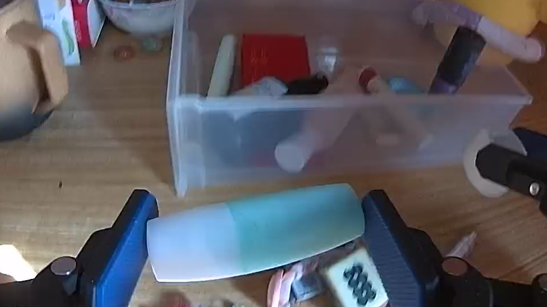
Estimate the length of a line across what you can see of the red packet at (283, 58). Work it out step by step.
Physical size ≈ 5.6 cm
Opposite edges: (240, 60), (308, 58)
Size in pixels = sqrt((308 - 240)^2 + (60 - 58)^2) = 68 px
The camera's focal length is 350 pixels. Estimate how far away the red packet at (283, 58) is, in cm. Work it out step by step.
Distance = focal length * physical size / size in pixels = 350 * 5.6 / 68 = 28.8 cm
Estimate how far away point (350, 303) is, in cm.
15.2
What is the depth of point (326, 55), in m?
0.343
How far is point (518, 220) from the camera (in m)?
0.215
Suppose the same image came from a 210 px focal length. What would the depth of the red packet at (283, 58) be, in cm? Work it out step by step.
Distance = focal length * physical size / size in pixels = 210 * 5.6 / 68 = 17.3 cm
